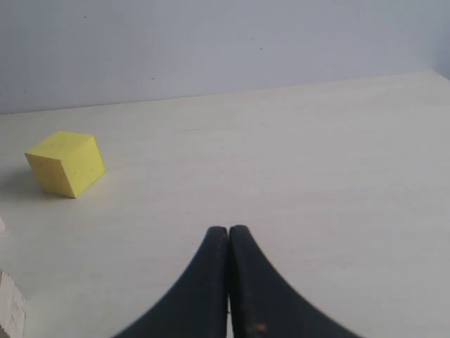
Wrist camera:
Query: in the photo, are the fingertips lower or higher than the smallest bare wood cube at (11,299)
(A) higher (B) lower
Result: A
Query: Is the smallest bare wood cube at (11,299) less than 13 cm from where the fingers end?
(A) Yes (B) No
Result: B
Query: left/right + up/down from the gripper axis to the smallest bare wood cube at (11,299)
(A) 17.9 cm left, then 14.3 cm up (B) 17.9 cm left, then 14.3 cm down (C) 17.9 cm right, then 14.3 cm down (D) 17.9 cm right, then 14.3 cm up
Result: B
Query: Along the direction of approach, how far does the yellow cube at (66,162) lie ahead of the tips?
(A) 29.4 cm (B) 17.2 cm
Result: A
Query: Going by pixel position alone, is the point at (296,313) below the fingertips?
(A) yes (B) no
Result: A
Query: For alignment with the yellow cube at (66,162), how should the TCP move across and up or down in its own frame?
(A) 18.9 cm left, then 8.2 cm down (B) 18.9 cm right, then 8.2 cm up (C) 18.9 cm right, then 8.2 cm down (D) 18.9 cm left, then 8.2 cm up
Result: A
